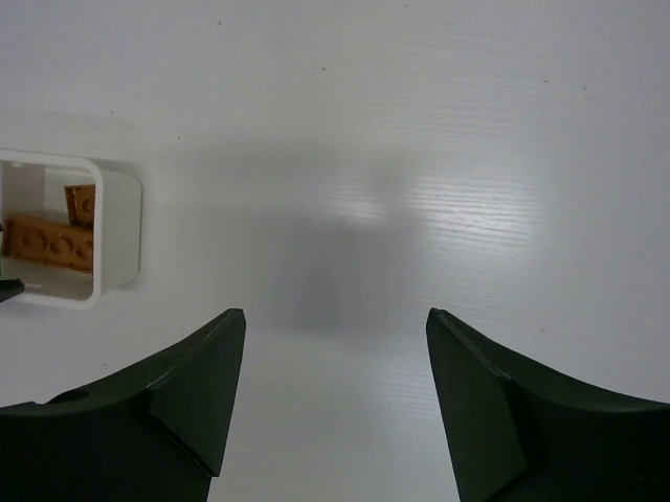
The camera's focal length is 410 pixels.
The distance between the camera and the brown lego at pixel (34, 240) comes out to 29cm.
Laterally, the brown lego at pixel (34, 240) lies away from the gripper tips by 22cm to the left.
